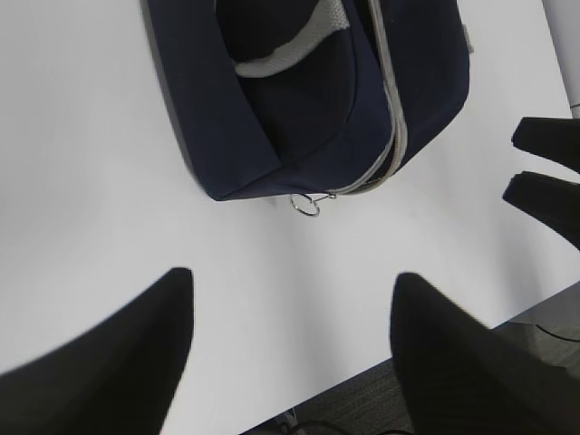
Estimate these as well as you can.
How far do I shift left or right to line up with the bag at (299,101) in cm? Count left as positive.
=> -0.2
Along the direction of approach, how far does the bag lie ahead of the tips in cm?
=> 16.4
